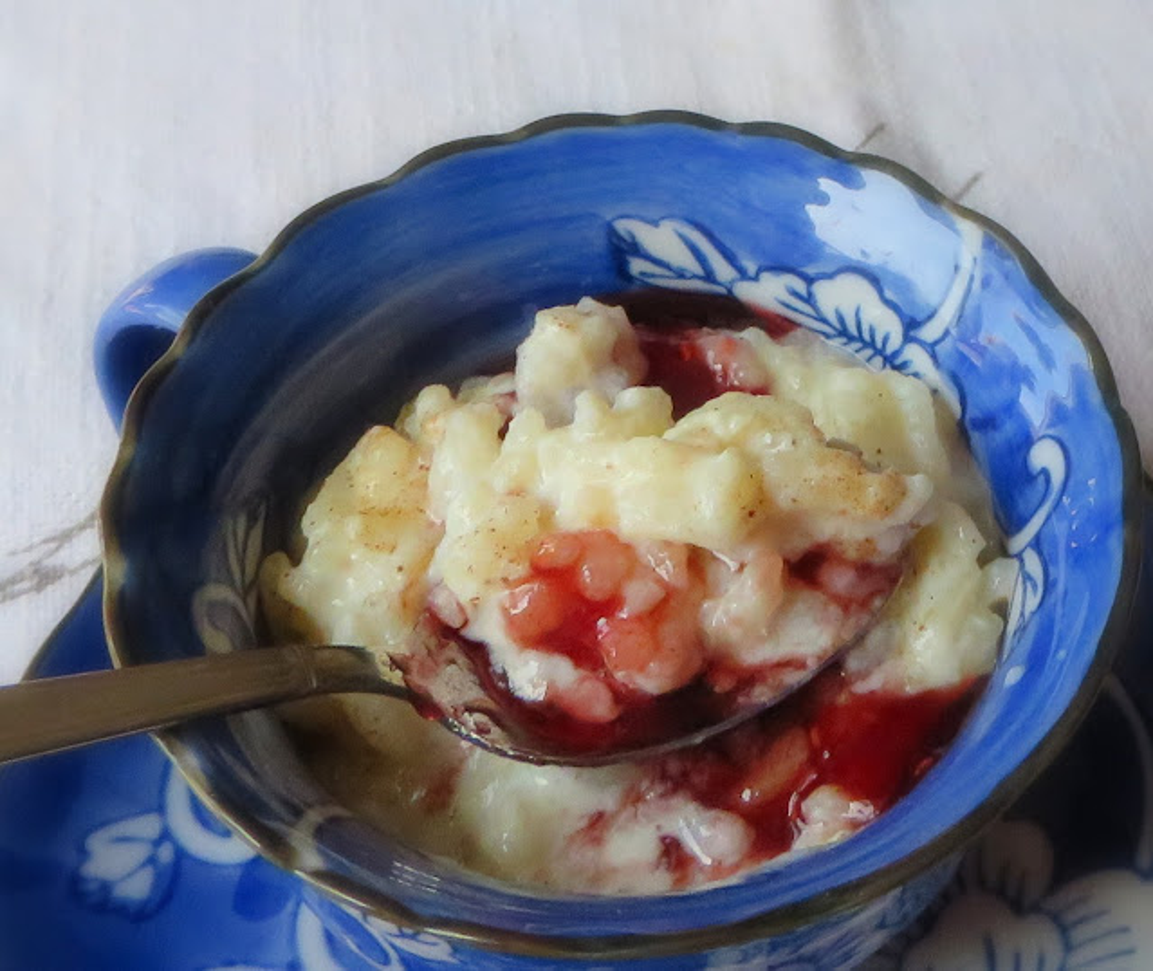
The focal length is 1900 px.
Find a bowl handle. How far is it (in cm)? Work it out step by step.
Position in the image: (154, 318)
Edge pixels: (98, 383), (217, 248)
Size in the image = √((217 − 98)² + (383 − 248)²) = 180 px
True size ≈ 1.8 cm
Depth = focal length × true size / size in the image = 1900 × 1.8 / 180 = 19.0 cm
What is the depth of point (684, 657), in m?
0.172
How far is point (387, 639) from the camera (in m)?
0.180
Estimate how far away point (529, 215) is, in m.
0.202
